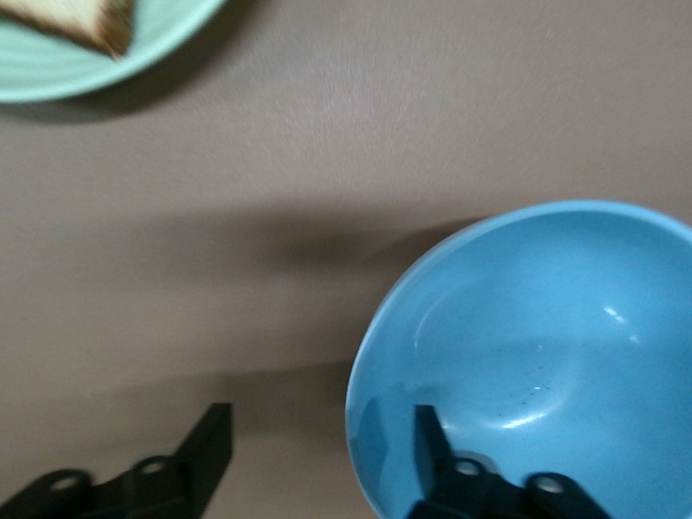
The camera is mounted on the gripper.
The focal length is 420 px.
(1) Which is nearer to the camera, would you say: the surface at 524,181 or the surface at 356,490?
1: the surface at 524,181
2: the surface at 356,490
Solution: 1: the surface at 524,181
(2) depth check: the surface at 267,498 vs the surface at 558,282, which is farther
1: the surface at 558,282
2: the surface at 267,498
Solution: 2: the surface at 267,498
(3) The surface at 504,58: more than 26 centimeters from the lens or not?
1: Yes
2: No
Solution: 2: No
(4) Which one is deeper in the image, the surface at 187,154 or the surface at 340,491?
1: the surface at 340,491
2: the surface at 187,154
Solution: 1: the surface at 340,491
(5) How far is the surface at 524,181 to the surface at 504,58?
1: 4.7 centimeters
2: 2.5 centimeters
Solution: 1: 4.7 centimeters
